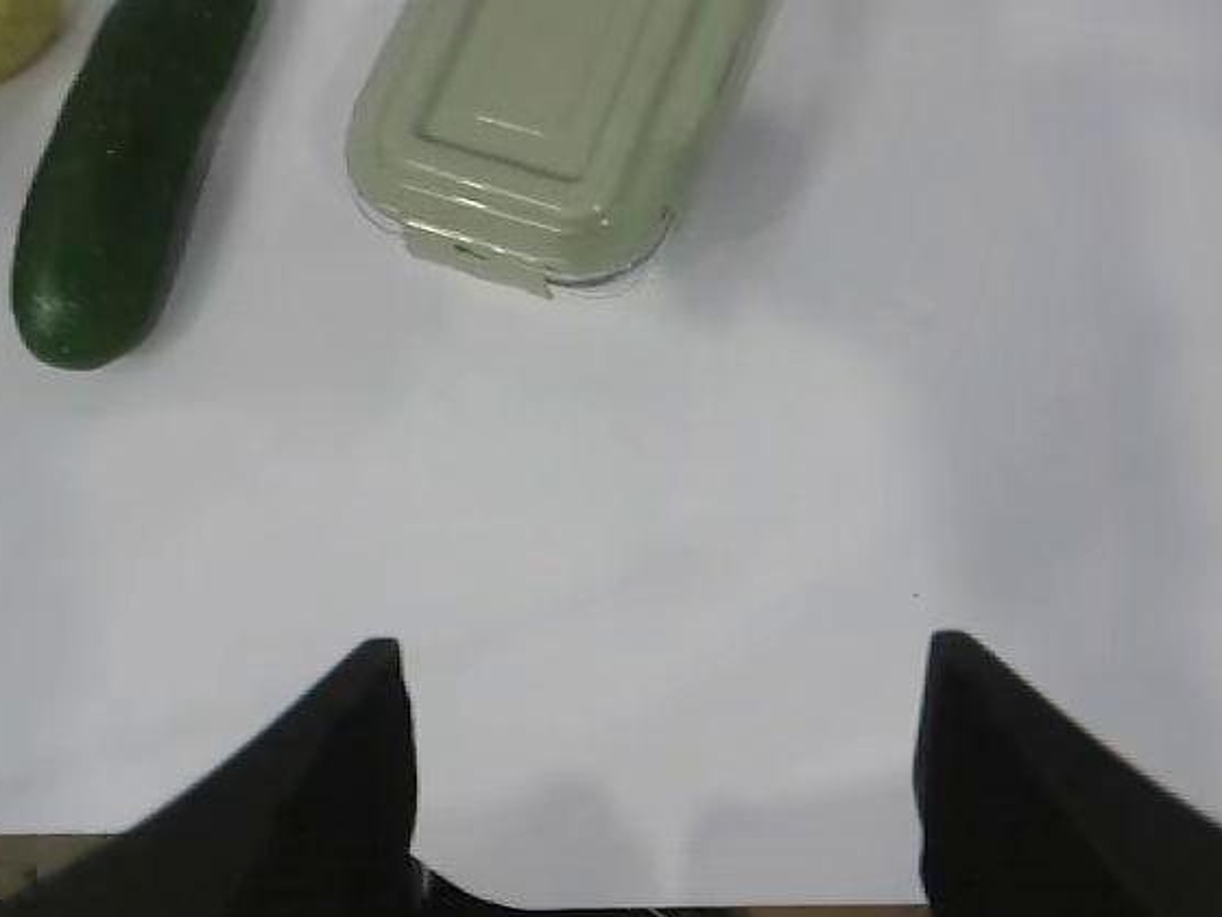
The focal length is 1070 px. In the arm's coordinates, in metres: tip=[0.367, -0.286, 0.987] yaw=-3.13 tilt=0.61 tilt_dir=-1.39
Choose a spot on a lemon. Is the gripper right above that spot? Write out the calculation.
Lemon: pixel (1, 33)
Going straight down, the gripper lands at: (732, 683)
Gap right in the picture ≈ -0.254 m
Gap up in the picture ≈ 0.232 m
Picture right, in the arm's axes = (cos(yaw), sin(yaw)) = (cos(-3.13), sin(-3.13)) = (-1.000, -0.012)
Picture up, in the arm's axes = (-sin(yaw), cos(yaw)) = (0.012, -1.000)
Move = gap right · picture right + gap up · picture up = -0.254 · (-1.000, -0.012) + 0.232 · (0.012, -1.000) = (0.257, -0.229) m
Target = tip + move = (0.367, -0.286) + (0.257, -0.229) = (0.624, -0.515) m
Length of the move = √(0.257² + (-0.229)²) = 0.344 m
Lined up (within 0.02 m)? 0.344 ≥ 0.02, so no
